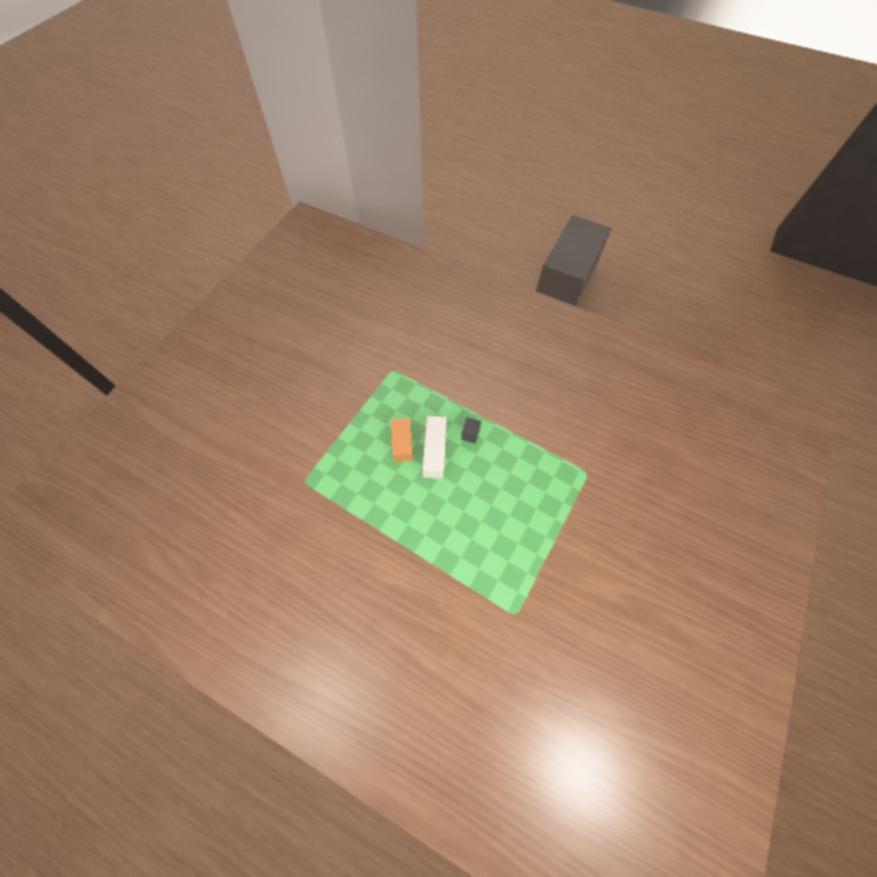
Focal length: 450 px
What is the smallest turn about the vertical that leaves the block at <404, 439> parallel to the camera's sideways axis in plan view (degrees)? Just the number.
85
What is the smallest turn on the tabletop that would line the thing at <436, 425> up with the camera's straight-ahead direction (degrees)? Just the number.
3
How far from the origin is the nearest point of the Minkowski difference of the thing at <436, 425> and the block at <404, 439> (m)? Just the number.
0.024
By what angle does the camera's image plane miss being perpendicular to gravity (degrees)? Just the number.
26
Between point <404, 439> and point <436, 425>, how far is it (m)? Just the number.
0.069
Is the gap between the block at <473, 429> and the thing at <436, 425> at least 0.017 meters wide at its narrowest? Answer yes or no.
yes
